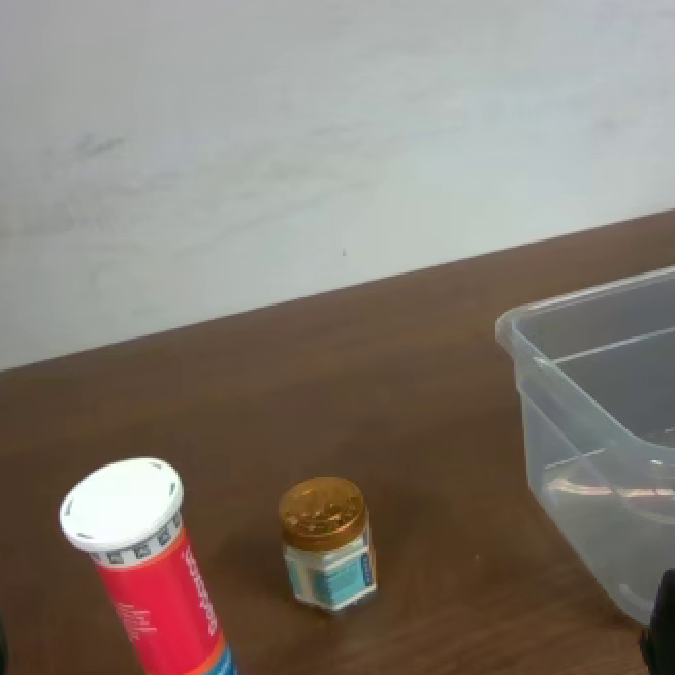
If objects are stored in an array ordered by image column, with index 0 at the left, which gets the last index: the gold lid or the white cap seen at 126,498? the gold lid
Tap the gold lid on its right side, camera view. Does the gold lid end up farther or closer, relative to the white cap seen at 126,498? closer
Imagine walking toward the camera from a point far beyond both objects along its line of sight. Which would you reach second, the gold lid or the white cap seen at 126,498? the white cap
